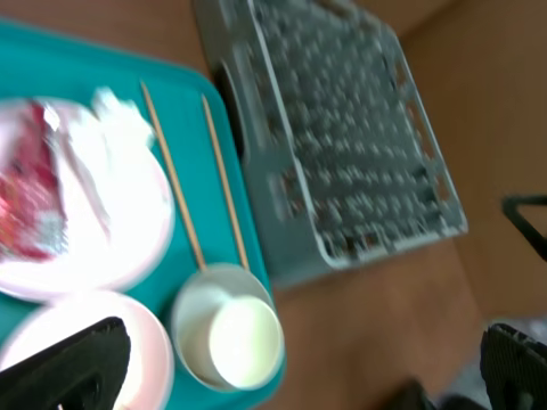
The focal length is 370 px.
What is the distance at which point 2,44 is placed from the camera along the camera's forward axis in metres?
0.37

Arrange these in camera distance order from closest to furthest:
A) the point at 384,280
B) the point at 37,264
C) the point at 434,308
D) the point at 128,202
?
1. the point at 37,264
2. the point at 128,202
3. the point at 384,280
4. the point at 434,308

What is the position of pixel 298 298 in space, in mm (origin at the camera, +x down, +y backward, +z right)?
(129, -508, 35)

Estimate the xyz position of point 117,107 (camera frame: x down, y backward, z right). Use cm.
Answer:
(-9.2, -36.4, -14.6)

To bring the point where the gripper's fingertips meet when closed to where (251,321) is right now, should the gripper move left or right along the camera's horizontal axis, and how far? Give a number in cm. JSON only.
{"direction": "left", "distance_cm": 2.7}

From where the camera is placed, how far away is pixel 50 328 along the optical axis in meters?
0.29

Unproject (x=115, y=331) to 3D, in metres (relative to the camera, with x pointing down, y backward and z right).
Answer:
(0.031, -0.093, -0.038)

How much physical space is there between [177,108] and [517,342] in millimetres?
461

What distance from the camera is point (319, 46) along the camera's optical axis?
684 millimetres

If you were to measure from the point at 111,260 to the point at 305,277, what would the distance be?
0.715 ft

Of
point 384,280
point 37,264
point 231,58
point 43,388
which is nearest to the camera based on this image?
point 43,388

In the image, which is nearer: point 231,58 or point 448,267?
point 231,58

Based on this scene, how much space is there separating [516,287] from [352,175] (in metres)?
0.53

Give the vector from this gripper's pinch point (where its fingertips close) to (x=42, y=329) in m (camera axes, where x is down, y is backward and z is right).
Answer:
(0.057, -0.188, -0.174)

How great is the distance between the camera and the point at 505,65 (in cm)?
80.7

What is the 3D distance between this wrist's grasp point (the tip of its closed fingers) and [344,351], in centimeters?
48.3

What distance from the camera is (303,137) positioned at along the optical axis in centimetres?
59.1

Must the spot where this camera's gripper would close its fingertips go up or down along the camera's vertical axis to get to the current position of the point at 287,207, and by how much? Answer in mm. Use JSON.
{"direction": "up", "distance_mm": 31}

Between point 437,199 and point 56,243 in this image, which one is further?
point 437,199

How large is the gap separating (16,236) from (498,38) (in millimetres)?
977

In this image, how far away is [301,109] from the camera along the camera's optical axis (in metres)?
0.61

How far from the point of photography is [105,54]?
1.386 ft

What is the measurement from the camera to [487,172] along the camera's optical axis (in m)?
0.85

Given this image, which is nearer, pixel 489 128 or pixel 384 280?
pixel 384 280

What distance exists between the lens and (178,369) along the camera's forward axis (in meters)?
0.37

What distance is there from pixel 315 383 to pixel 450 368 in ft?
1.29

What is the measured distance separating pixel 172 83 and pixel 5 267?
0.926ft
